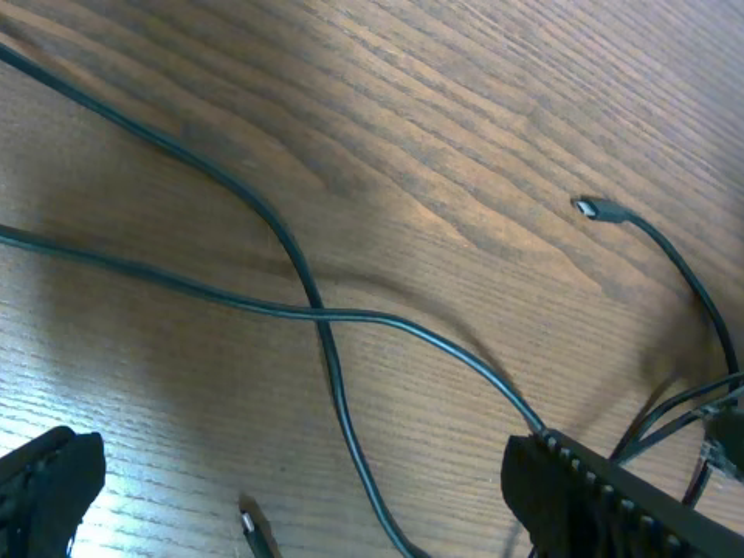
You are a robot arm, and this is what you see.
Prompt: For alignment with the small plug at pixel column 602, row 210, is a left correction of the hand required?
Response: No.

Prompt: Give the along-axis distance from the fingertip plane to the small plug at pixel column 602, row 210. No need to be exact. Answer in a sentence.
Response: The remaining forward travel before the fingers are even with the small plug at pixel column 602, row 210 is 7 inches.

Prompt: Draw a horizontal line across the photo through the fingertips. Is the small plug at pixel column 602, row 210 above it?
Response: Yes.

